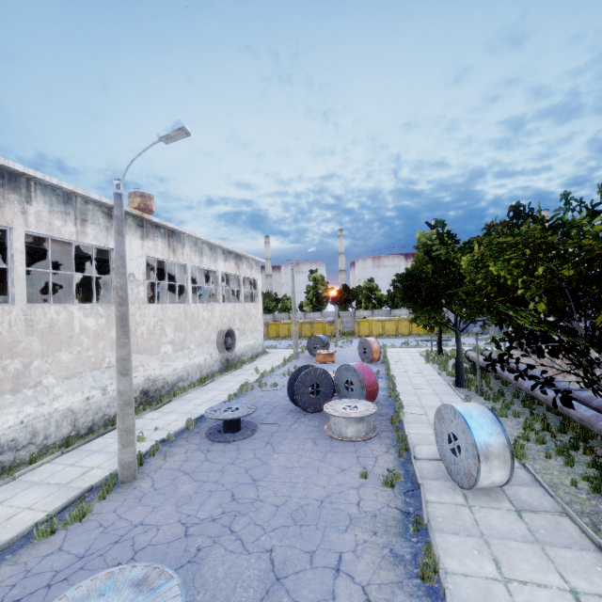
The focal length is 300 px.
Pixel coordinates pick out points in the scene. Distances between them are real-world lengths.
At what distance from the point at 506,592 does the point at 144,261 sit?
1750cm

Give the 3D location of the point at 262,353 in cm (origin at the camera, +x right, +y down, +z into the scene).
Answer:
(-402, 551, 3178)

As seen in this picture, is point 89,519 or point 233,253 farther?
point 233,253

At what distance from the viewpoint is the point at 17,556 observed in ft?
20.6

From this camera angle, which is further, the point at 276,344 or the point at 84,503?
the point at 276,344

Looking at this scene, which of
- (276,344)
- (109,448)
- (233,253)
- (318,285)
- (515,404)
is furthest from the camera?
(318,285)

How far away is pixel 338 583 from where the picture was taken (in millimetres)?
5340

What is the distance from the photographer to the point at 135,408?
14.8m

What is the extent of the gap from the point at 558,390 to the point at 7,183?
16.4 meters

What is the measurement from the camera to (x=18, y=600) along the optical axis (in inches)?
208

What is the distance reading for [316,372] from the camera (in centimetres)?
1394

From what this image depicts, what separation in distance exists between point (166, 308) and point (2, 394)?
846 centimetres

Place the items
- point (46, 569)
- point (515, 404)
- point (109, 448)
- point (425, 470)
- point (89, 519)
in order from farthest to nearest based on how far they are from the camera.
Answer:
point (515, 404) → point (109, 448) → point (425, 470) → point (89, 519) → point (46, 569)

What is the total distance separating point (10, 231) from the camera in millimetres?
10203

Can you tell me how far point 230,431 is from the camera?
467 inches

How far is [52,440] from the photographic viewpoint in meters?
11.1

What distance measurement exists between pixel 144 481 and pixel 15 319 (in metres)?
6.96

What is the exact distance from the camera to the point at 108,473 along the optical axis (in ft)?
30.8

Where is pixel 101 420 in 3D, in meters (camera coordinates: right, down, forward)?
(-8.67, 5.20, 13.06)

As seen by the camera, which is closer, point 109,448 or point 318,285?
point 109,448

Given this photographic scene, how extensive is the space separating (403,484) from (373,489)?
81 cm

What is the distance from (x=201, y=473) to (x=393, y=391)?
32.7 feet

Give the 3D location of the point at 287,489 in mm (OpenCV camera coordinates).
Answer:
(-369, 5106, 8148)
